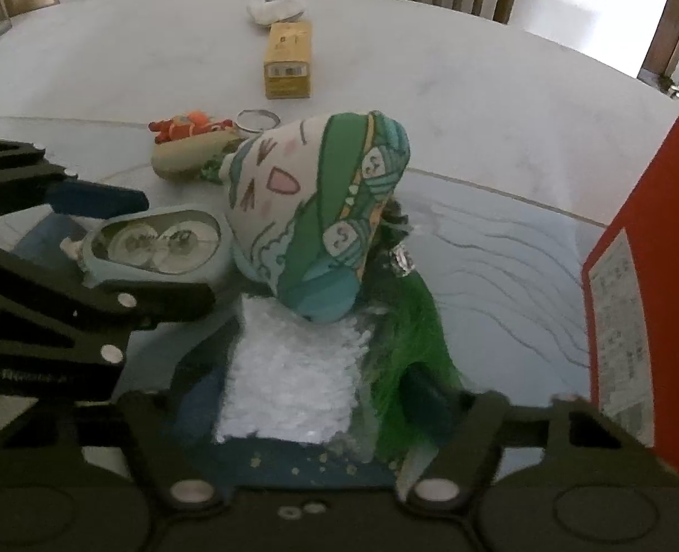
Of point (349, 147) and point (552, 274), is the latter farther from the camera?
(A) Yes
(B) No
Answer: A
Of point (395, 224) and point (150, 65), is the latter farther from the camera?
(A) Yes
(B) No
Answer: A
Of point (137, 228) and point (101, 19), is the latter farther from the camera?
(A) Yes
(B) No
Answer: A
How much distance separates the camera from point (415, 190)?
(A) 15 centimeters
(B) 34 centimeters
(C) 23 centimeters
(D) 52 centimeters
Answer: C
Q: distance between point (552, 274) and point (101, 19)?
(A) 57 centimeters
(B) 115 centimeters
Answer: A
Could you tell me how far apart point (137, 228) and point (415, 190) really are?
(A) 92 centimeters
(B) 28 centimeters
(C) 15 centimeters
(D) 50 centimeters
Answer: C
